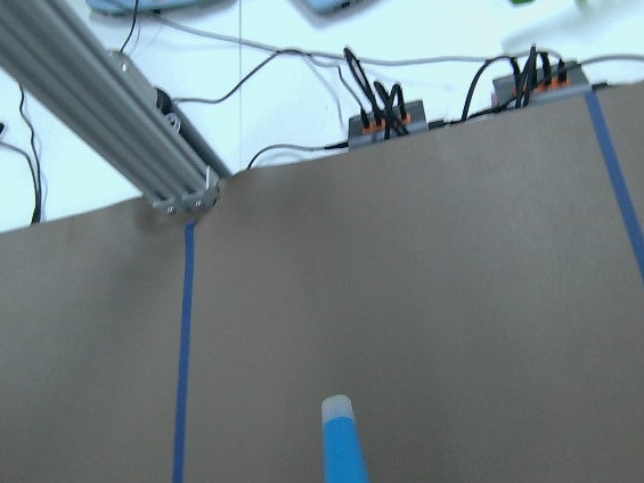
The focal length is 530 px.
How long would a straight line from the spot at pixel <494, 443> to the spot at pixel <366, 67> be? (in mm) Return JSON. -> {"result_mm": 525}
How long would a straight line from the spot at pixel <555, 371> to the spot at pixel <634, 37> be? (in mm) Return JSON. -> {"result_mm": 466}
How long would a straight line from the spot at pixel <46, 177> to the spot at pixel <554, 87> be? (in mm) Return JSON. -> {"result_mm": 732}
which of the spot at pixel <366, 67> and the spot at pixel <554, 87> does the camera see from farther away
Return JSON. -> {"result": "spot at pixel <366, 67>"}
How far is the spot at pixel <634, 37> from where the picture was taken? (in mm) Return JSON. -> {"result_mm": 640}
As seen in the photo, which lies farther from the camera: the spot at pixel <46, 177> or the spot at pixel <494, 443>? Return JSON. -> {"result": "spot at pixel <46, 177>"}
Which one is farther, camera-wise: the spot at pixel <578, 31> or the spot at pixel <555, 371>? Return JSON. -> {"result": "spot at pixel <578, 31>"}
